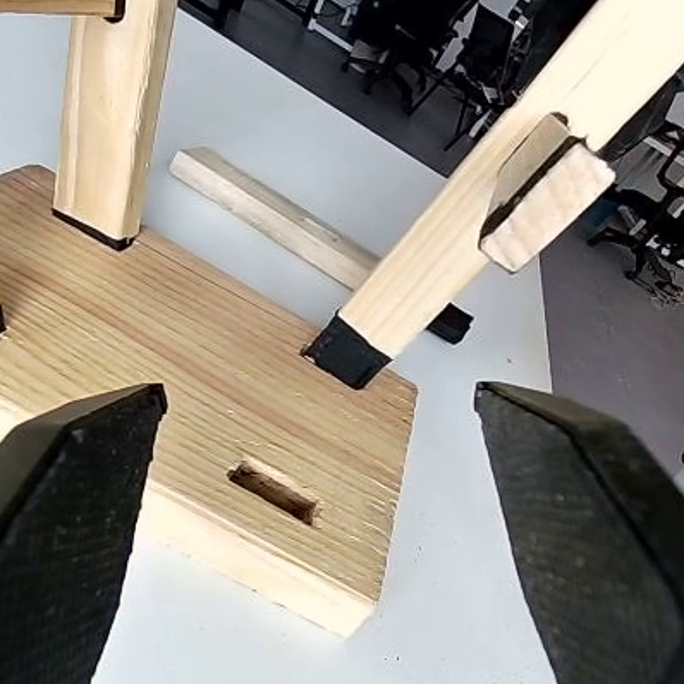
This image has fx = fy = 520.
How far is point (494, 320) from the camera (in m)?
0.46
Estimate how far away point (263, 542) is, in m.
0.19
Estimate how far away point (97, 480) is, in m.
0.07
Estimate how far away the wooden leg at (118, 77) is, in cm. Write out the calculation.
Real size: about 3.9 cm
Opposite edges: (67, 70), (162, 83)
Apparent size = sqrt((162 - 67)^2 + (83 - 70)^2) = 96 px
Depth = focal length * real size / apparent size = 520 * 3.9 / 96 = 21.1 cm
